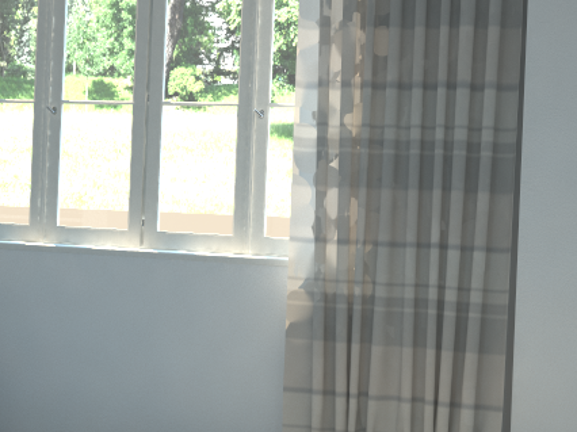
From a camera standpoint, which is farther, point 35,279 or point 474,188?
point 35,279

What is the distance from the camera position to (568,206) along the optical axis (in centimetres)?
474

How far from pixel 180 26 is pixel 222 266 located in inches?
44.8

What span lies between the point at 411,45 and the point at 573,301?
4.14 feet

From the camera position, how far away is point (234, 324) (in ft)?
17.6

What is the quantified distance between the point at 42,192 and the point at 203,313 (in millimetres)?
1045

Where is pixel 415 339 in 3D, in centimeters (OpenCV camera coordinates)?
(53, 52, 502)

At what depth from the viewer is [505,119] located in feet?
16.1

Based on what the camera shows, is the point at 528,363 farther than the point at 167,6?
No

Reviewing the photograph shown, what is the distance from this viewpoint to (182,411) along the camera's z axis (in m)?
5.46

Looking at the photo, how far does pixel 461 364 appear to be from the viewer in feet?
16.2

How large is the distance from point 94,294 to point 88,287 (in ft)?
0.14

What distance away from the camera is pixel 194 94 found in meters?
5.54

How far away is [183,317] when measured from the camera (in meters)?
5.46

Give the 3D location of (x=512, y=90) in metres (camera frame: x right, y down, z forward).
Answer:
(0.92, -0.52, 4.89)

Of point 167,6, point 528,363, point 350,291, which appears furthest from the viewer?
point 167,6

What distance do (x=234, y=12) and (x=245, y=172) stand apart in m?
0.73

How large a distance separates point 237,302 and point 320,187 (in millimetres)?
678

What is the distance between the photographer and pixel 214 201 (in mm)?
5512

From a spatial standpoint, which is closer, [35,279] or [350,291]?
[350,291]

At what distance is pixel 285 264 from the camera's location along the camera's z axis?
5.28m

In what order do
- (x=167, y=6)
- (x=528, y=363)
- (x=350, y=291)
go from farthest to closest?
1. (x=167, y=6)
2. (x=350, y=291)
3. (x=528, y=363)

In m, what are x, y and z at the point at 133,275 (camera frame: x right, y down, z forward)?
(-0.71, 0.27, 5.54)
